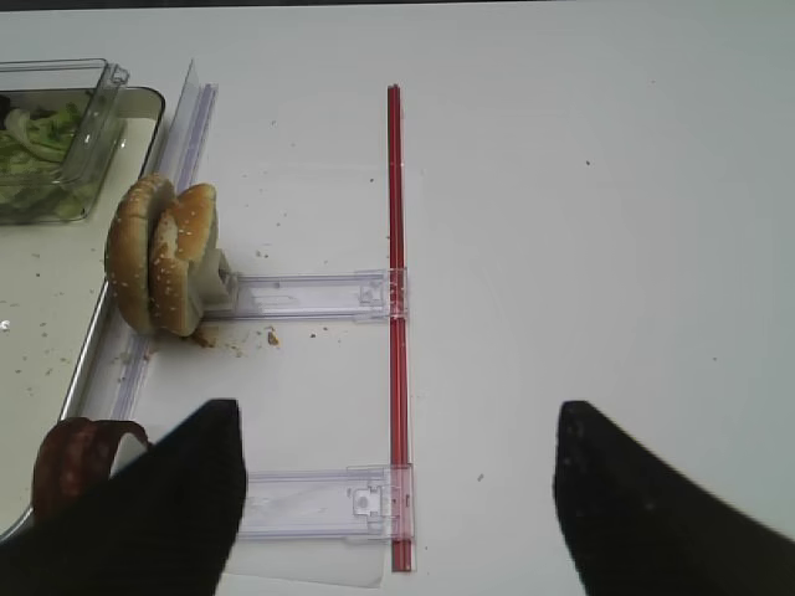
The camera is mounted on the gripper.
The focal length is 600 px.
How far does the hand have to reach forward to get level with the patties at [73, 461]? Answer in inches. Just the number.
5.1
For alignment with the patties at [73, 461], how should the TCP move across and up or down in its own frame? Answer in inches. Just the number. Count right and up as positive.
(-5.8, -4.1)
